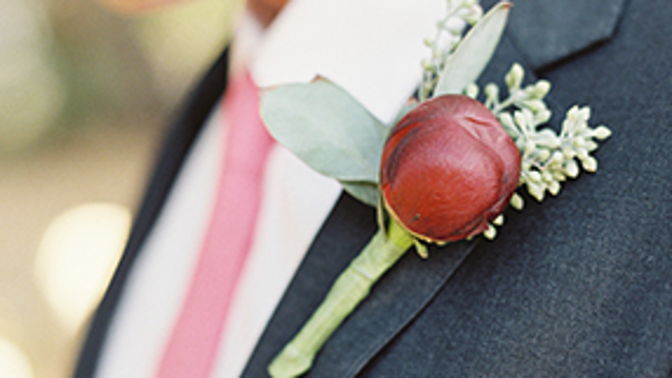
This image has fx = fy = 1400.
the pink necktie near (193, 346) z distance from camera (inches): 21.6
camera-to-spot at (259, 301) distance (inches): 20.9
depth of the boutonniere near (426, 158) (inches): 16.8
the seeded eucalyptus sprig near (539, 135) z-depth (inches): 17.5
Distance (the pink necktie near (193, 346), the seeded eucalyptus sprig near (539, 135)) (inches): 6.8
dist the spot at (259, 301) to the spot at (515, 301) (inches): 4.7
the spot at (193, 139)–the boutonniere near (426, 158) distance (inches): 12.4
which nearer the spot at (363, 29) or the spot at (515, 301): spot at (515, 301)
